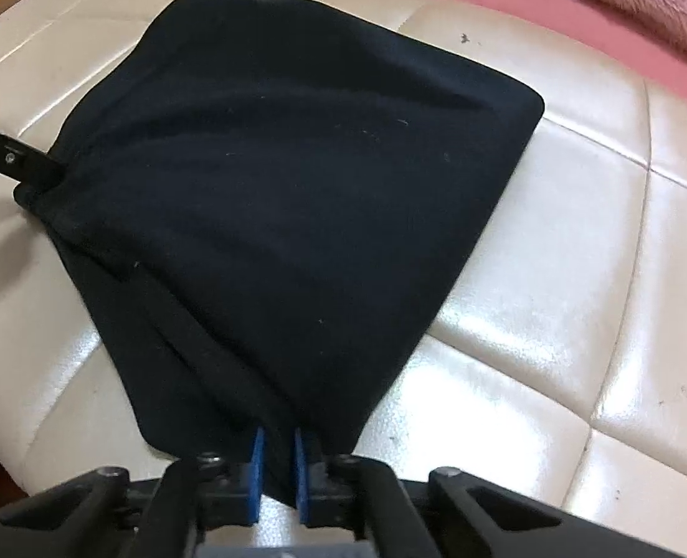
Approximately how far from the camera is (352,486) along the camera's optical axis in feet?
0.29

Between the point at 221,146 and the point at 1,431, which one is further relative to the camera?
the point at 221,146

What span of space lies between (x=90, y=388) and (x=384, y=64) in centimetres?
22.7

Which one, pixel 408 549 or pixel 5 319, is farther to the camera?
pixel 5 319

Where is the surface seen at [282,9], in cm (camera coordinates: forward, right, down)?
(26.5, -3.4, -17.7)

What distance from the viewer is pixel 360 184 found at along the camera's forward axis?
0.637ft

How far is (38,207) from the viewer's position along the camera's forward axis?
0.705ft

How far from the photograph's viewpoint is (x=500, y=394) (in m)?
0.17

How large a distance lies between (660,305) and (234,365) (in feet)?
0.65

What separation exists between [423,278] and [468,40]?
246 mm

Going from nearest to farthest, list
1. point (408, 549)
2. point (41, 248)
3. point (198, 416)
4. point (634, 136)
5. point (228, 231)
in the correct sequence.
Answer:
1. point (408, 549)
2. point (198, 416)
3. point (228, 231)
4. point (41, 248)
5. point (634, 136)

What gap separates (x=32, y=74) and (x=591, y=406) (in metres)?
0.48

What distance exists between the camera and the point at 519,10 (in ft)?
1.23

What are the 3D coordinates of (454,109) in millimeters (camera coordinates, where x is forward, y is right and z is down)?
(219, 57, -85)

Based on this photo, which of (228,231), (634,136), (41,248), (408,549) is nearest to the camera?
(408,549)

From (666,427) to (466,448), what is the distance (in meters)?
0.10

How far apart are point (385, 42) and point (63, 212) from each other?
206 mm

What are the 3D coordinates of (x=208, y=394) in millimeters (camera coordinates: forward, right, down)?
(151, -46, 39)

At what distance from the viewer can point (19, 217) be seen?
0.722 ft

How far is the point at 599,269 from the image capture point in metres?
0.20

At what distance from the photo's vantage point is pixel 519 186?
21.9 cm

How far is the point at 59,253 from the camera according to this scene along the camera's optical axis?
0.20 meters

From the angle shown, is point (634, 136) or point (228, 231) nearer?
point (228, 231)
